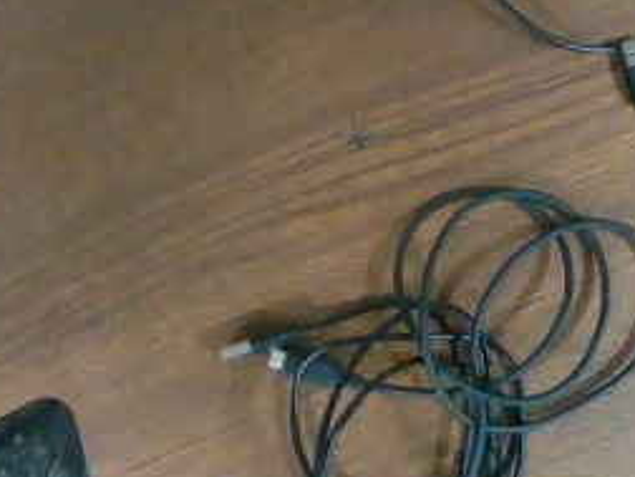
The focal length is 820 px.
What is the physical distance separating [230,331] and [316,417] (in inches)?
2.05

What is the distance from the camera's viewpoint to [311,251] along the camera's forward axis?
14.59 inches

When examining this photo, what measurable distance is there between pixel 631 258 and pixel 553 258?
37mm

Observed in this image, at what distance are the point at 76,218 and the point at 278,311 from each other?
95 mm

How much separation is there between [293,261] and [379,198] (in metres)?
0.05

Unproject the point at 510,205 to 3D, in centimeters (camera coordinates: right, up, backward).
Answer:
(8.7, 1.5, -36.5)

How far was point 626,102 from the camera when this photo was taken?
1.190 feet

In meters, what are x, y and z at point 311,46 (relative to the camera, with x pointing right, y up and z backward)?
(-0.002, 0.087, -0.376)

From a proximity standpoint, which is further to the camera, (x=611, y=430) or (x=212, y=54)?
(x=212, y=54)

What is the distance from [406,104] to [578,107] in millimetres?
80

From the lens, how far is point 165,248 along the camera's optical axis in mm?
376

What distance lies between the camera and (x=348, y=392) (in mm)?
366

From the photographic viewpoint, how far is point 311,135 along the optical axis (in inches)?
14.71

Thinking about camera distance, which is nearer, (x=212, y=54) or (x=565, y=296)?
(x=565, y=296)

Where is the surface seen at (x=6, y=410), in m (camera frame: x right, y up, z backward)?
(-0.124, -0.069, -0.377)

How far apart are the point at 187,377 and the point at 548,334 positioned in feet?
0.51

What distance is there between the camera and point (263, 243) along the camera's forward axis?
1.223 feet

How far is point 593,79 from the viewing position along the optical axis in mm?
365

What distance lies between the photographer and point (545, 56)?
0.37 metres

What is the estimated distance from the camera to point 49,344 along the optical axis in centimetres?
37.7
